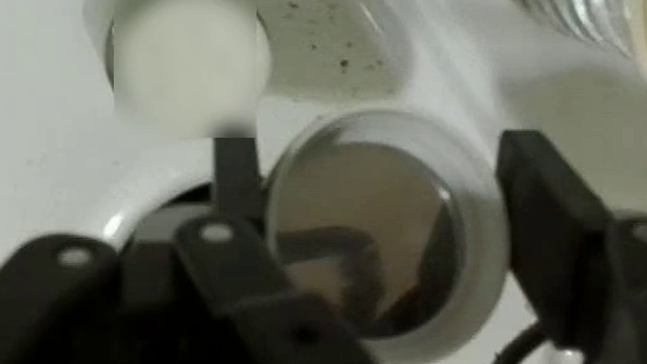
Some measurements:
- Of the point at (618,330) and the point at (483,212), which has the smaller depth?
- the point at (618,330)
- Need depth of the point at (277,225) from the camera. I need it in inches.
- ~7.1in
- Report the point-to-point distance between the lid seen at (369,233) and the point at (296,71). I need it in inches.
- ~6.2in
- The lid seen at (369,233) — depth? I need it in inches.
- ~7.2in
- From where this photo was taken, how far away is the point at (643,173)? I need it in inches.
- ~15.0in
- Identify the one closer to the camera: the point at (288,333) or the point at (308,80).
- the point at (288,333)
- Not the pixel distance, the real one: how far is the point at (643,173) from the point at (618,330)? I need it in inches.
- ~11.1in
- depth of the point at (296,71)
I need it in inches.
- ~13.0in
